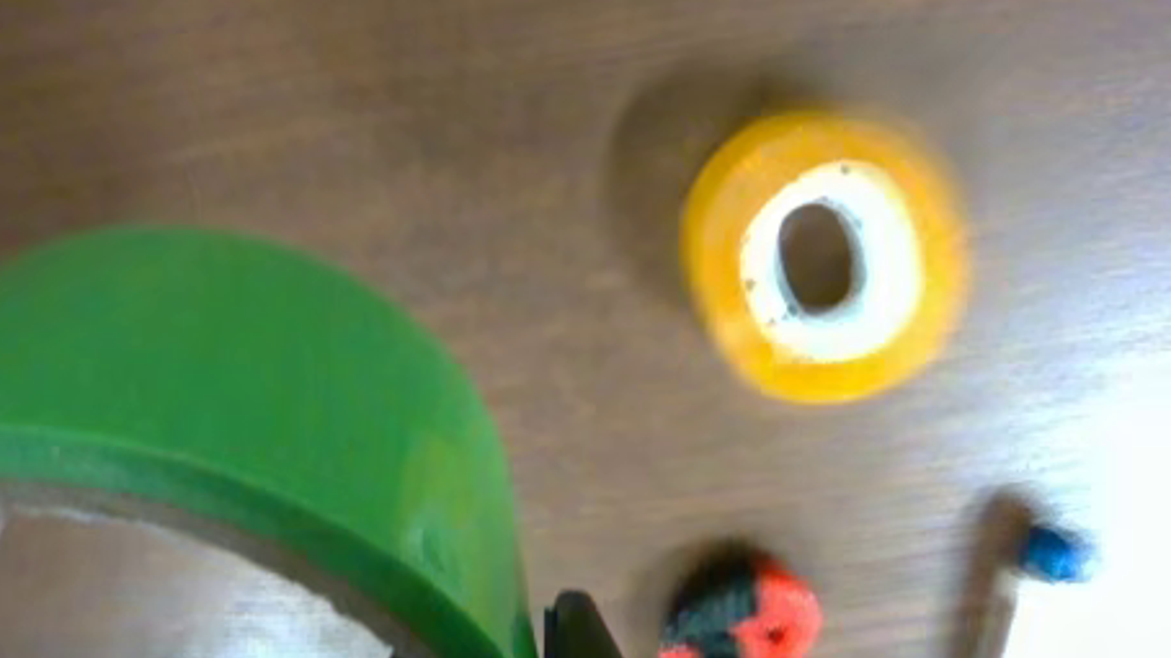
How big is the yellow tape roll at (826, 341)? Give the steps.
Physical size ~ 5.8 cm
Edges: (824, 114), (824, 401)
Apparent size = 401 - 114 = 287 px
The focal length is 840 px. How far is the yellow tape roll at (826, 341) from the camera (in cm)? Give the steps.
Depth = focal length * physical size / apparent size = 840 * 5.8 / 287 = 17.0 cm
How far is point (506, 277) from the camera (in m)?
0.19
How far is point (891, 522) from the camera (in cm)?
20.5
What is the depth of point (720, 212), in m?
0.16
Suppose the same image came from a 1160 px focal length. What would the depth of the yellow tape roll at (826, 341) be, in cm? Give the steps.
Depth = focal length * physical size / apparent size = 1160 * 5.8 / 287 = 23.4 cm
